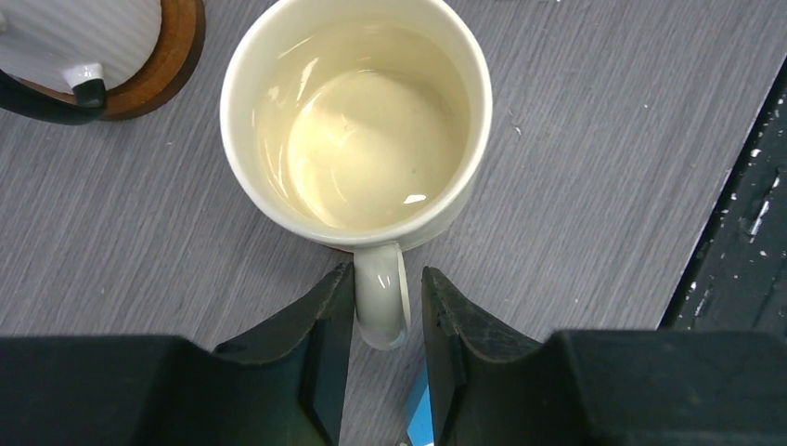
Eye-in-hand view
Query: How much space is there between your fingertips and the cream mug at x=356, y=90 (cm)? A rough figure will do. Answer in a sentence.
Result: The separation between the fingertips and the cream mug at x=356, y=90 measures 8 cm.
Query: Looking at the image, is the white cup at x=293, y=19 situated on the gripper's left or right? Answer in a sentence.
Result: In the photo, the white cup at x=293, y=19 is found to the left of the gripper.
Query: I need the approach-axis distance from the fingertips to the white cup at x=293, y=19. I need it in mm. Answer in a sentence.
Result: Only counting the approach direction, the white cup at x=293, y=19 is forward of the fingertip plane by 60 mm.
